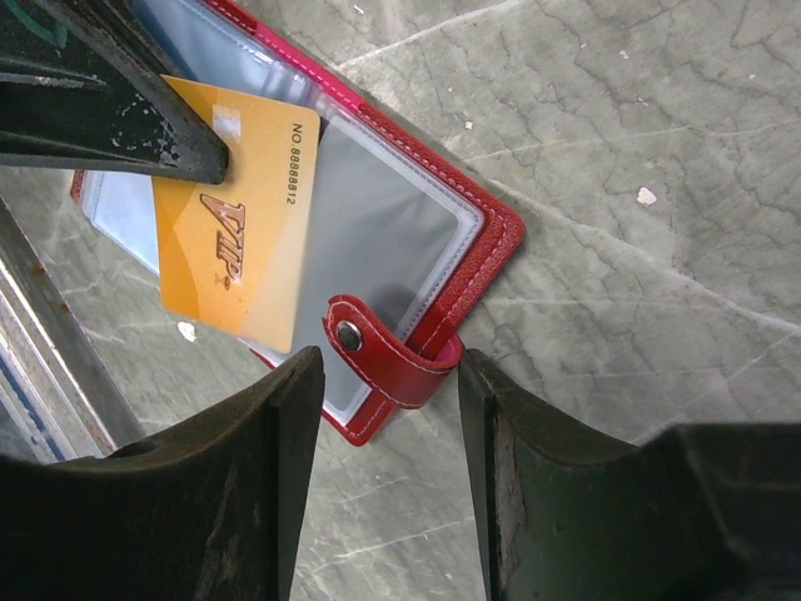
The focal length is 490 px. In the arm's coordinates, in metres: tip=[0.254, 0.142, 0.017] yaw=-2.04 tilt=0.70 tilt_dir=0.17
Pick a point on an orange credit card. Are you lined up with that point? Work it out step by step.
Orange credit card: pixel (238, 237)
Going straight down, the gripper lands at: (399, 352)
Gap right in the picture ~ -0.058 m
Gap up in the picture ~ 0.030 m
Picture right, in the arm's axes = (cos(yaw), sin(yaw)) = (cos(-2.04), sin(-2.04)) = (-0.452, -0.892)
Picture up, in the arm's axes = (-sin(yaw), cos(yaw)) = (0.892, -0.452)
Move = gap right * picture right + gap up * picture up = -0.058 * (-0.452, -0.892) + 0.030 * (0.892, -0.452) = (0.053, 0.038) m
New position = tip + move = (0.254, 0.142) + (0.053, 0.038) = (0.307, 0.180) m
Length of the move = sqrt(0.053**2 + 0.038**2) = 0.065 m
Lined up (within 0.02 m)? 0.065 >= 0.02, so no
